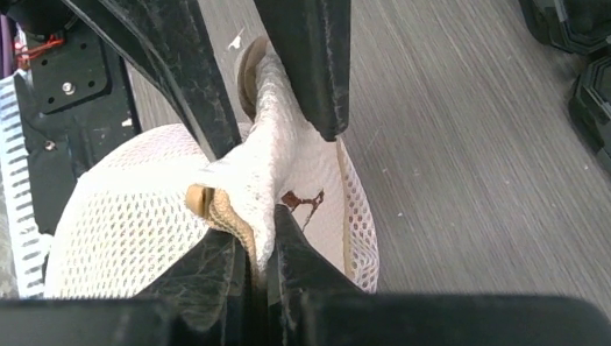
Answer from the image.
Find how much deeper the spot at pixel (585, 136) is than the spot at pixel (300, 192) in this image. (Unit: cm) 21.5 cm
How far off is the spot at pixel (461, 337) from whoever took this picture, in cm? 3.5 cm
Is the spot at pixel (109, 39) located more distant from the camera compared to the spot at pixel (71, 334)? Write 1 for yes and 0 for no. 1
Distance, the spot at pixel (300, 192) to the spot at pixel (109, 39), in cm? 6.5 cm
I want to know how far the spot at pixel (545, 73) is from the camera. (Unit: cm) 38.4 cm
